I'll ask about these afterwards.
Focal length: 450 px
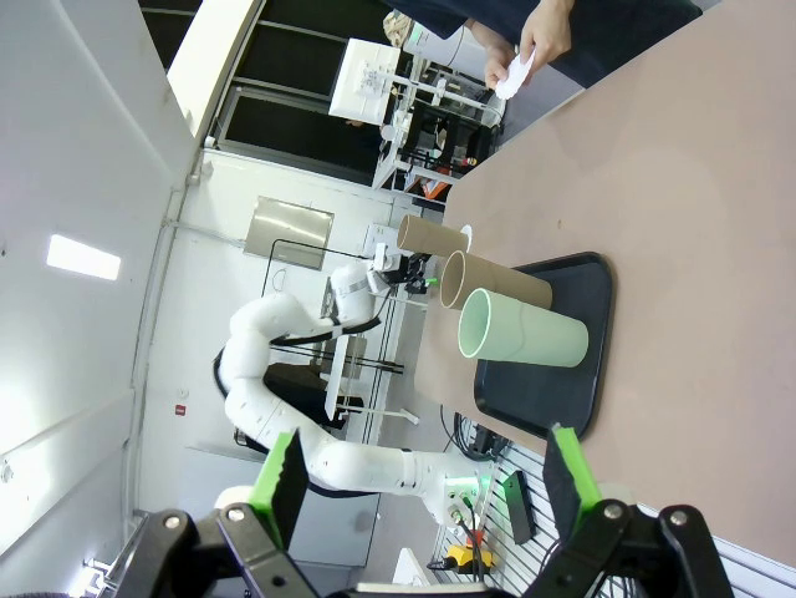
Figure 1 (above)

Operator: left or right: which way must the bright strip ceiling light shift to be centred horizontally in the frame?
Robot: right
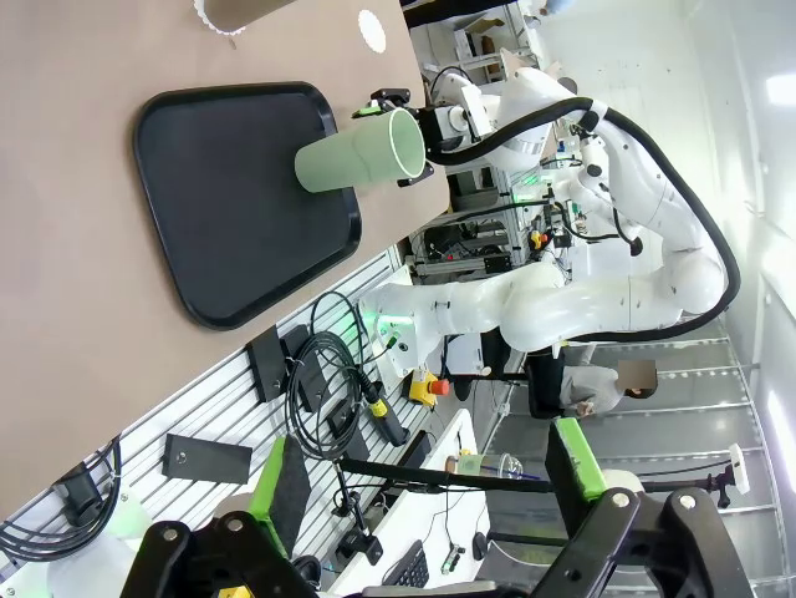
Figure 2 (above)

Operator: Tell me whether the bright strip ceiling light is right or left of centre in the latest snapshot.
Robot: right
